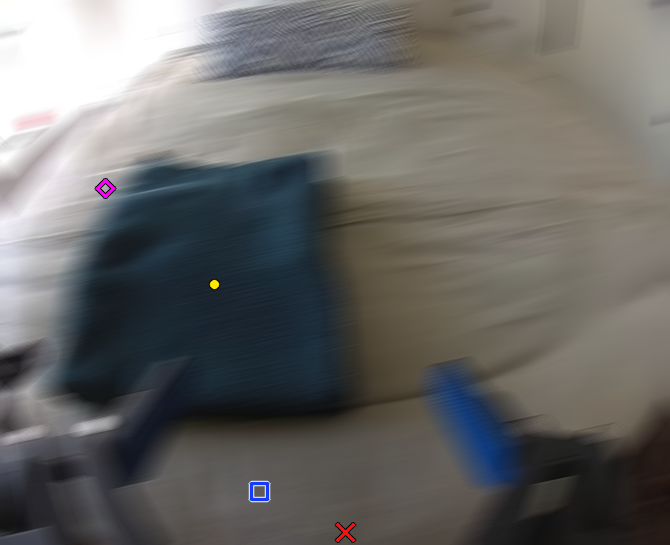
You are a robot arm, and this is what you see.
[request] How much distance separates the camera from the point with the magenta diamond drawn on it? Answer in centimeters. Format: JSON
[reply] {"estimate_cm": 35.0}
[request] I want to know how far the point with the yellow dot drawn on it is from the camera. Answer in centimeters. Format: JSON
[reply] {"estimate_cm": 17.9}
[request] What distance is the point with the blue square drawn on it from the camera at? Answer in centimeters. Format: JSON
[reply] {"estimate_cm": 14.3}
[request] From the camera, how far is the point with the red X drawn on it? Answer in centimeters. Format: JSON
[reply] {"estimate_cm": 12.6}
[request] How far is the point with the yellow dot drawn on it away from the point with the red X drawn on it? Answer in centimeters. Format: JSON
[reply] {"estimate_cm": 17.6}
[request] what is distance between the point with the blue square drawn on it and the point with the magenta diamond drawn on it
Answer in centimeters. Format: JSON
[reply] {"estimate_cm": 45.7}
